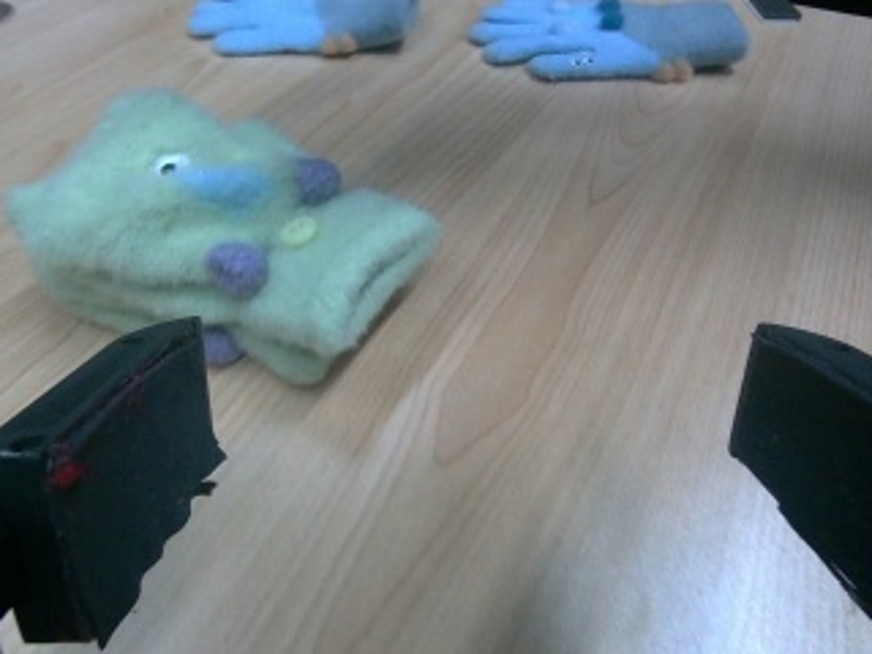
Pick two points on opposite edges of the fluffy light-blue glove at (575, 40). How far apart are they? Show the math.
Actual span ≈ 13.9 cm
Opposite edges: (472, 40), (748, 40)
Span in the image = 748 - 472 = 276 px
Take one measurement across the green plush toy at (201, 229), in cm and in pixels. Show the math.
Actual span ≈ 10.6 cm
Opposite edges: (46, 174), (387, 297)
Span in the image = √((387 - 46)² + (297 - 174)²) = 363 px
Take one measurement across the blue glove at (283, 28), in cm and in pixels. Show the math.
Actual span ≈ 12.5 cm
Opposite edges: (189, 28), (407, 28)
Span in the image = 407 - 189 = 218 px
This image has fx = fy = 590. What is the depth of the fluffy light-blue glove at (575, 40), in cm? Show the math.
Depth = focal length × actual span / span in the image = 590 × 13.9 / 276 = 29.7 cm
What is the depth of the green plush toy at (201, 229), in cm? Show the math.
Depth = focal length × actual span / span in the image = 590 × 10.6 / 363 = 17.2 cm
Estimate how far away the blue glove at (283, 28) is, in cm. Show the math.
Depth = focal length × actual span / span in the image = 590 × 12.5 / 218 = 33.8 cm
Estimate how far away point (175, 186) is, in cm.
16.7
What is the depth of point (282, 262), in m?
0.167
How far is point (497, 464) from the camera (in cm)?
16.3
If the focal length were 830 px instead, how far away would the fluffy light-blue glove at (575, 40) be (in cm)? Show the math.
Depth = focal length × actual span / span in the image = 830 × 13.9 / 276 = 41.8 cm
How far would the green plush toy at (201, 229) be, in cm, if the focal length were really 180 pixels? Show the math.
Depth = focal length × actual span / span in the image = 180 × 10.6 / 363 = 5.3 cm
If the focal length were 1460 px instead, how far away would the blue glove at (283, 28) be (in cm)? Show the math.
Depth = focal length × actual span / span in the image = 1460 × 12.5 / 218 = 83.7 cm
